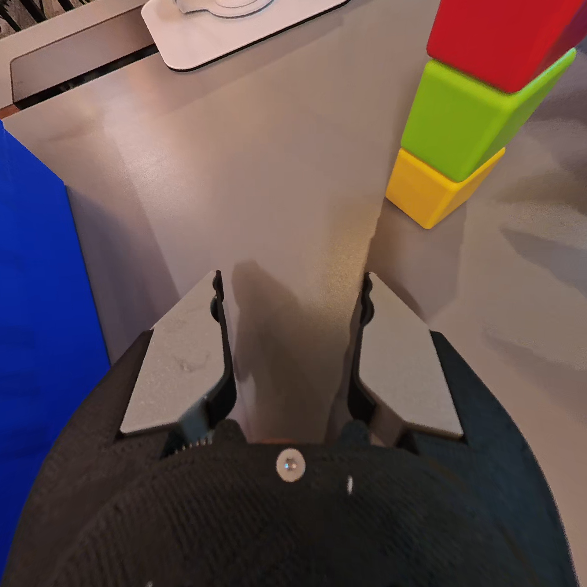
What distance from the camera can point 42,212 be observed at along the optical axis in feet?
0.559

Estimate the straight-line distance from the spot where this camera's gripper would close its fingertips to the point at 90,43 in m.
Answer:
0.408

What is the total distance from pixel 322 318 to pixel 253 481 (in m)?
0.115

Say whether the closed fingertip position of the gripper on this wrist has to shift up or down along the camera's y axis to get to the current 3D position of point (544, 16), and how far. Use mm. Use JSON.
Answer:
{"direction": "up", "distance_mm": 66}

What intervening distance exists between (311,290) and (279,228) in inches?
2.16

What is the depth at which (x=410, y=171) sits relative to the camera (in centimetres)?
14.5

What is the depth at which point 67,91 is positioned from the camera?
0.890ft

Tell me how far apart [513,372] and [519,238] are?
87mm

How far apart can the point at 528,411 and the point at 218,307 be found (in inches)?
6.56

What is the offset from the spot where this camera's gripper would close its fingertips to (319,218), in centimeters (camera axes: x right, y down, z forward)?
(1.9, -4.1, 3.0)

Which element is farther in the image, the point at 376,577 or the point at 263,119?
the point at 263,119

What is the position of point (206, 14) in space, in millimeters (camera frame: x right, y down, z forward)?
(-101, -323, 285)

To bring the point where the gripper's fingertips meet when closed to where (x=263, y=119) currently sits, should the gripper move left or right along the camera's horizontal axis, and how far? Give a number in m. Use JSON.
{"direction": "left", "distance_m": 0.027}

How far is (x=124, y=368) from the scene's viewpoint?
74mm

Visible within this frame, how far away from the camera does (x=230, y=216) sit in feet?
0.631

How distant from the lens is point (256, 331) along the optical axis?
0.160 metres

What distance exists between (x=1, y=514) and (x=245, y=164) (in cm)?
22.7

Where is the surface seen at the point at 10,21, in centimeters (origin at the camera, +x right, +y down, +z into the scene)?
(-134.0, -128.6, 116.6)

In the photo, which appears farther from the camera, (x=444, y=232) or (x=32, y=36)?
(x=32, y=36)

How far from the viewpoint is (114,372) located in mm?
73

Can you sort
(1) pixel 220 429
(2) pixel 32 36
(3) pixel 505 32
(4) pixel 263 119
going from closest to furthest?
(1) pixel 220 429 → (3) pixel 505 32 → (4) pixel 263 119 → (2) pixel 32 36

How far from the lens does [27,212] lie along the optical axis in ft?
0.511

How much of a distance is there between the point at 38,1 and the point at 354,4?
9.653 ft

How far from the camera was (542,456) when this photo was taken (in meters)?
0.122

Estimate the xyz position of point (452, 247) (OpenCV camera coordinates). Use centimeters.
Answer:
(10.5, -3.0, 16.3)

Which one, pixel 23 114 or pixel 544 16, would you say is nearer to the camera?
pixel 544 16

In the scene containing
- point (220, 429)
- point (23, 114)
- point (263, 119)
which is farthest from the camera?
point (23, 114)
